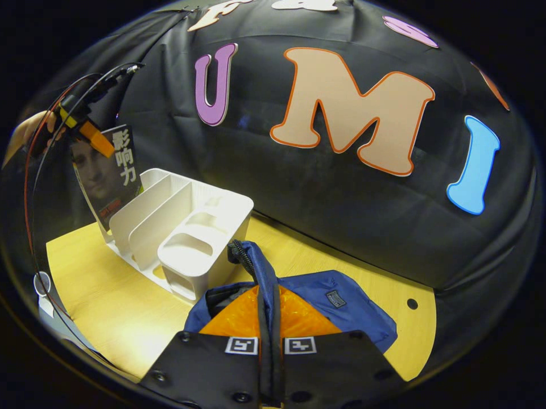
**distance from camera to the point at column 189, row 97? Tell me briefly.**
In camera coordinates, the point at column 189, row 97 has a depth of 44.3 cm.

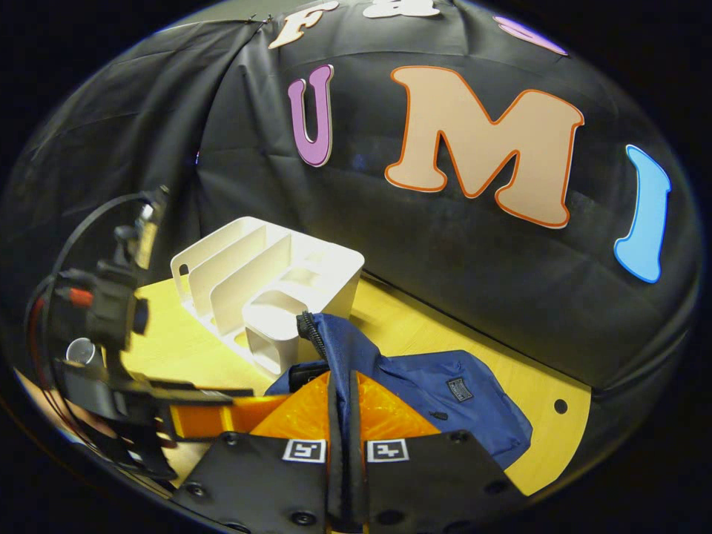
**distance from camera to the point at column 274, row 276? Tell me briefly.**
In camera coordinates, the point at column 274, row 276 has a depth of 48.3 cm.

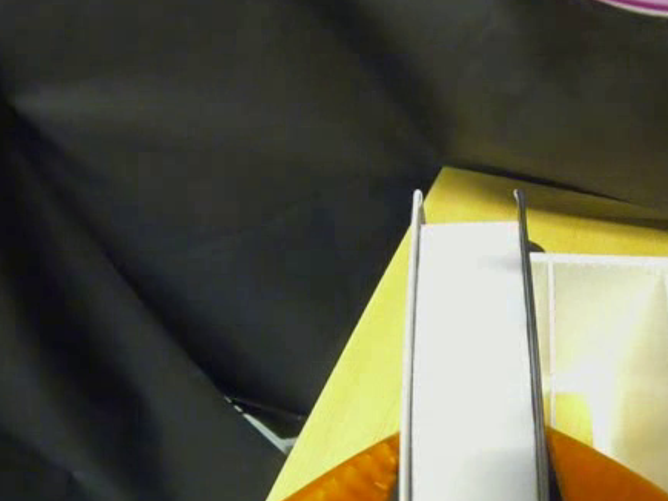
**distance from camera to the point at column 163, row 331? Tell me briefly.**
In camera coordinates, the point at column 163, row 331 has a depth of 58.7 cm.

